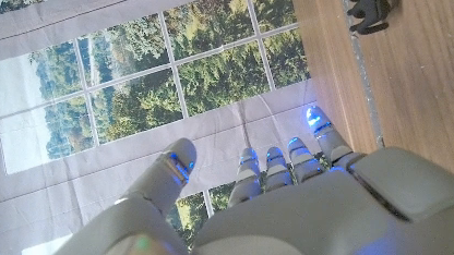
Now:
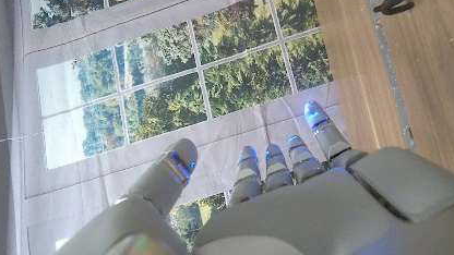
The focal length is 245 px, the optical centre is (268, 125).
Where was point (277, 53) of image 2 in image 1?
[255, 50]
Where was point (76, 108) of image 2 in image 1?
[37, 107]
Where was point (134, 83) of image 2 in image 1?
[102, 79]
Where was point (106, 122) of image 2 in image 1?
[72, 122]
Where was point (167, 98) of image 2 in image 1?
[139, 96]
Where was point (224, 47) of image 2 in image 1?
[199, 42]
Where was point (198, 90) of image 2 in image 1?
[172, 88]
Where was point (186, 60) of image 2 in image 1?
[158, 55]
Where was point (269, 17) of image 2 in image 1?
[245, 12]
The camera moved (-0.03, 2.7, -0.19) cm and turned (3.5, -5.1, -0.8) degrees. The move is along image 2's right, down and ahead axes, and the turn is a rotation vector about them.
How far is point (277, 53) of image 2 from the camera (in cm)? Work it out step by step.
Same point in image 1: (255, 50)
Lens distortion: small, but non-square pixels can throw off triangulation
Depth by eye ≈ 53.8 cm
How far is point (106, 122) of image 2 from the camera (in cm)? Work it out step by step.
Same point in image 1: (72, 122)
Lens distortion: small
Without the rotation = (72, 122) rotated by (-3.5, 5.1, 0.8) degrees = (105, 134)
Disparity in y = 134 − 122 = 12 px
Pixels from centre = 134 − 125 = 9 px
Depth = (focal length × move down − pixels from centre × move ahead) / disparity = (245 × 2.7 − 9 × (-0.19)) / 12 = (661.5 − (-1.71)) / 12 = 663.21 / 12 = 55.3 cm
